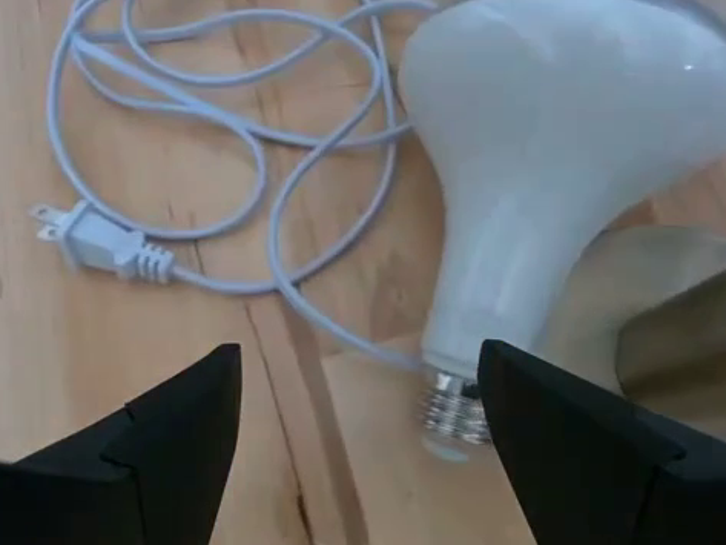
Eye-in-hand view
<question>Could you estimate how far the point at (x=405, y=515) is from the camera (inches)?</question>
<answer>The camera is 6.1 in from the point at (x=405, y=515).</answer>
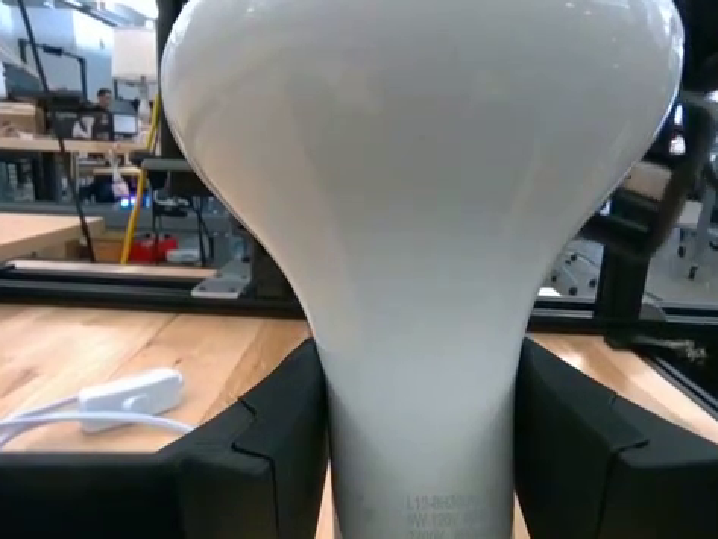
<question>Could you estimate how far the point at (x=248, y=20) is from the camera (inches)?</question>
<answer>The camera is 2.4 in from the point at (x=248, y=20).</answer>
